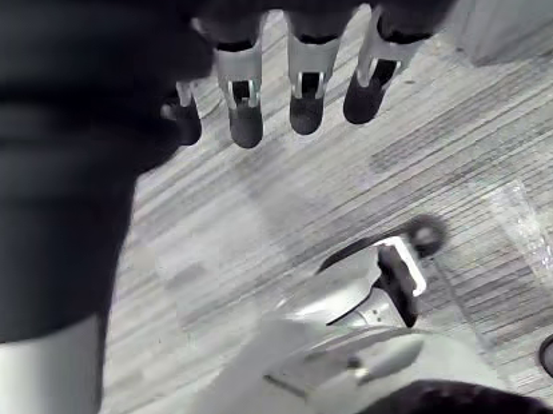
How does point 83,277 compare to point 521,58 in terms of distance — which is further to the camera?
point 521,58

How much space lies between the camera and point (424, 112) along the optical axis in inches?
23.22

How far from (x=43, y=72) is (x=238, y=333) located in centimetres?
68.9

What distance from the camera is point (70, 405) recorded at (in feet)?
0.241

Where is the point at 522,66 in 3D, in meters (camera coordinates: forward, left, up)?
(0.552, -0.320, 0.184)

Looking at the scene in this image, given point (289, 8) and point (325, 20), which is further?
point (325, 20)

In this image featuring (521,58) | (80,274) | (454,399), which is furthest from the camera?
(521,58)

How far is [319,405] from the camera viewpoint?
0.445 feet

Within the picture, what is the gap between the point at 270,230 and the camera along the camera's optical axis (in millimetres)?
663

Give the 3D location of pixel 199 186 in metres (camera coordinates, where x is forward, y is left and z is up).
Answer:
(0.704, 0.136, 0.037)

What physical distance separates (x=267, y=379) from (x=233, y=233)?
0.533 meters

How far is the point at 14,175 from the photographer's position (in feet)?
0.141

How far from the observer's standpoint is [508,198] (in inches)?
21.99

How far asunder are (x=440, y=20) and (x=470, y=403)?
112mm

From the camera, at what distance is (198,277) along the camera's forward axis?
70.9 cm

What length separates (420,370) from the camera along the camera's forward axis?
0.153 meters

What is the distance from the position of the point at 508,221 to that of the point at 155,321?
60.1 centimetres

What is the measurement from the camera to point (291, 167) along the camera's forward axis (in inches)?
25.60

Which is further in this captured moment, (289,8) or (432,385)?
(432,385)

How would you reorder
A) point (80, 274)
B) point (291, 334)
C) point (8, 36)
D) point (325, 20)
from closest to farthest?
point (8, 36) < point (80, 274) < point (325, 20) < point (291, 334)

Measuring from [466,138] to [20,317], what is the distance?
1.980 feet

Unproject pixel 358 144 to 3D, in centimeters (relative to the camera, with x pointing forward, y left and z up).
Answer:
(61.7, -12.3, 9.3)

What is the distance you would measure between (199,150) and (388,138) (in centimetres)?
31.3
